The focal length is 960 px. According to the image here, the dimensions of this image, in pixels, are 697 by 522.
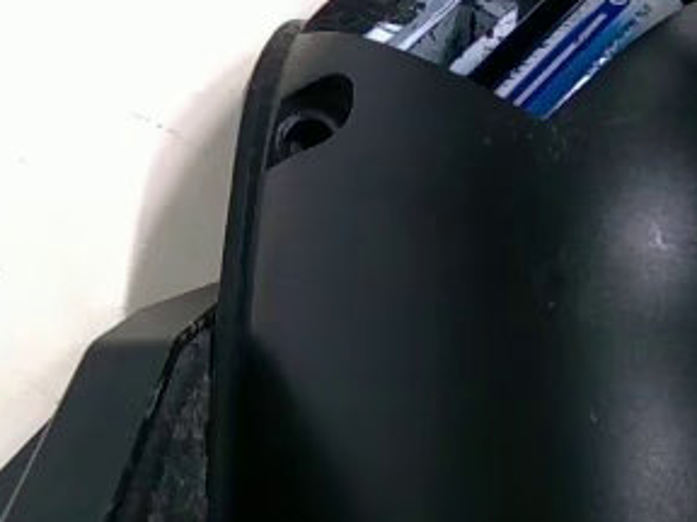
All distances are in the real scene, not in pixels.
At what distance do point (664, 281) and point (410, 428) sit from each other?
2.5 centimetres

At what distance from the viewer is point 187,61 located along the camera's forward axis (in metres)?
0.130

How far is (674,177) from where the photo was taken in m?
0.085

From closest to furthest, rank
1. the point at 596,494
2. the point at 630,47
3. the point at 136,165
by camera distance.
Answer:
the point at 596,494, the point at 630,47, the point at 136,165

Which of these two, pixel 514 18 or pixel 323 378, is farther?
pixel 514 18

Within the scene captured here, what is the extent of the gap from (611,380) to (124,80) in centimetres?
8.2

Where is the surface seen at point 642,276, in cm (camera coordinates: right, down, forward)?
(2.5, 0.1, 8.1)

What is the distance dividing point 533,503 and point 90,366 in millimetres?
36

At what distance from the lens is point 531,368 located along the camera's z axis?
0.258 feet

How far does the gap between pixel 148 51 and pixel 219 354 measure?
0.063 metres

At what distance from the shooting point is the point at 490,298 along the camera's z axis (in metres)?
0.082

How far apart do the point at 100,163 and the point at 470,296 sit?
0.207ft

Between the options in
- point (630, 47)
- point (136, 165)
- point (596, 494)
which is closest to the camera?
point (596, 494)

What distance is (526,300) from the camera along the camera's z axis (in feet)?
0.268

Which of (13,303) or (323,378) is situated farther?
(13,303)

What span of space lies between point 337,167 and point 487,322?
0.071ft

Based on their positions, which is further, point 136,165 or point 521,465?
point 136,165

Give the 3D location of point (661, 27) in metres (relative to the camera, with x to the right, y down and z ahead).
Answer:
(0.033, -0.024, 0.097)

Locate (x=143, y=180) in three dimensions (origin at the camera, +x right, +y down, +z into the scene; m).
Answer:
(-0.026, -0.010, 0.124)

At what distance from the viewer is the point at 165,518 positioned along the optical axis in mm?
70

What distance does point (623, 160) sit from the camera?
87mm

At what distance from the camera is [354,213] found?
8.8 cm

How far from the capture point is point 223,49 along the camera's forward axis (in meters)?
0.130
